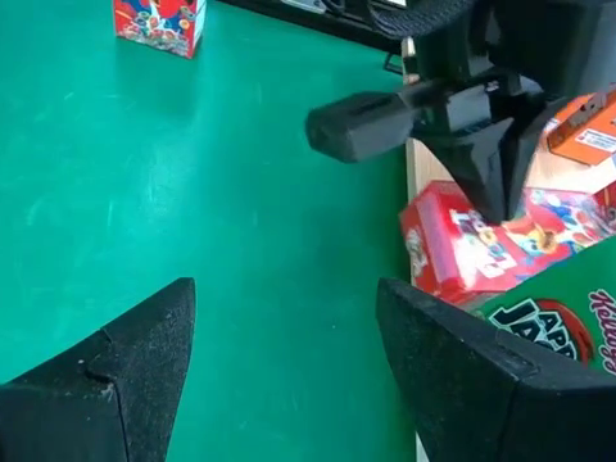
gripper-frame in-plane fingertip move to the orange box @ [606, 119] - 259 mm to the right / 22 mm up
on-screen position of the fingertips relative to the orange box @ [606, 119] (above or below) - below
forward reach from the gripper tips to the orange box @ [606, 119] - 232 mm
